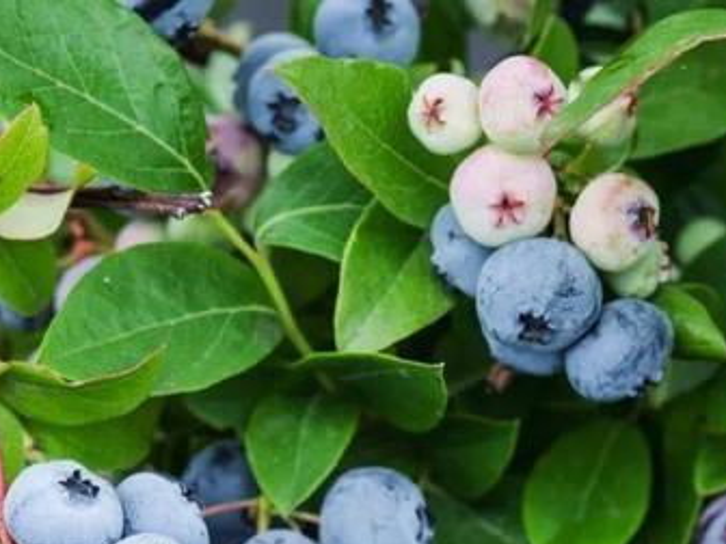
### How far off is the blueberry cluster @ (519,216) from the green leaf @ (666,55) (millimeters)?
about 37 mm

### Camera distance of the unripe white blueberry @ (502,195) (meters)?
about 0.353 m

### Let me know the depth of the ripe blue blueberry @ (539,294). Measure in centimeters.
about 35.3 cm

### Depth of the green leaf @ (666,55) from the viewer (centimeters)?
about 32.4 cm

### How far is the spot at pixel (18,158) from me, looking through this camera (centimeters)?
about 34.5 cm

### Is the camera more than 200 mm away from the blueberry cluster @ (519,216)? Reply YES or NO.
YES

